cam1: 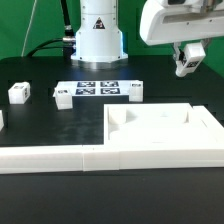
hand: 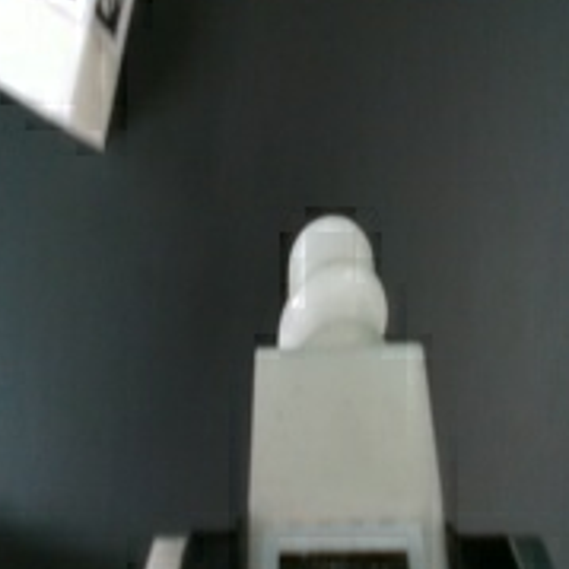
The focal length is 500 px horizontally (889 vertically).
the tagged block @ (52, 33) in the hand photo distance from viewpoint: 6.1 inches
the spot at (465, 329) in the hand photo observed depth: 7.3 inches
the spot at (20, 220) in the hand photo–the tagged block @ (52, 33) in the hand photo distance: 1.9 inches
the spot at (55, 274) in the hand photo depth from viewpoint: 7.2 inches
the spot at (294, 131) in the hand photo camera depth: 7.3 inches
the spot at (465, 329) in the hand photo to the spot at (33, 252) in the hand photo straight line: 6.2 inches
